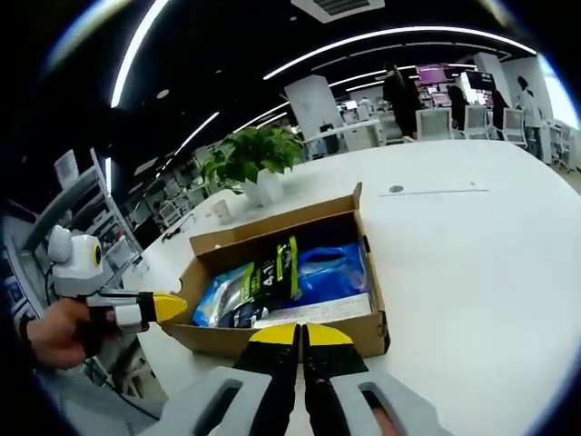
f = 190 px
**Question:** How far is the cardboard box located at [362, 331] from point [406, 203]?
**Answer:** Looks like 331 mm.

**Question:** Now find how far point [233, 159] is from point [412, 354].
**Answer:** ~639 mm

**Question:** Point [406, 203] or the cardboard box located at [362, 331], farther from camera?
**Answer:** Point [406, 203] lies farther out.

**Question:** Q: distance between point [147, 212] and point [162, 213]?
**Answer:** Looks like 1256 mm.

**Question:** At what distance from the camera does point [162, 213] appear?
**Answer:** Somewhere near 3950 mm.

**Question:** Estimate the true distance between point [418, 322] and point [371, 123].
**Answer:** It's about 3123 mm.

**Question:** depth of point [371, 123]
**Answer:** Close to 2501 mm.

